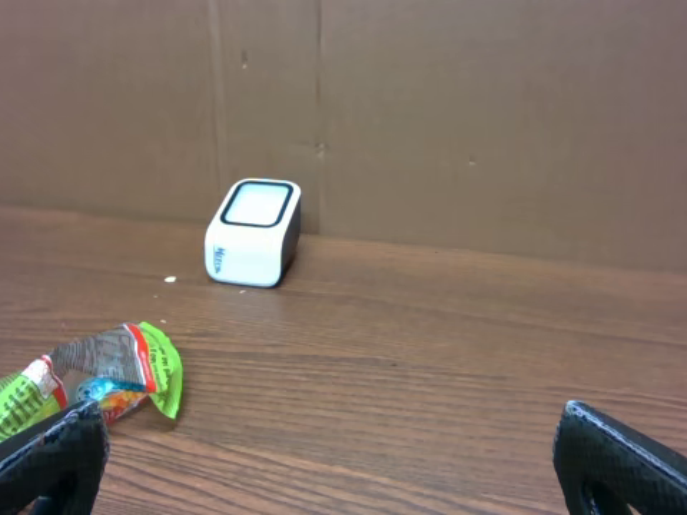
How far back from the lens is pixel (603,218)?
roughly 58.3 cm

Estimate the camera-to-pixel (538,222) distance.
roughly 60.0 cm

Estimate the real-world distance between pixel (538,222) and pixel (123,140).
roughly 59.0 cm

